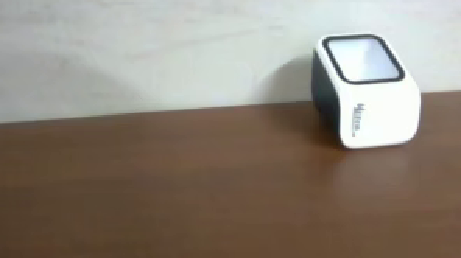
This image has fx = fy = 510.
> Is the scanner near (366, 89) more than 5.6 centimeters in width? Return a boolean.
true
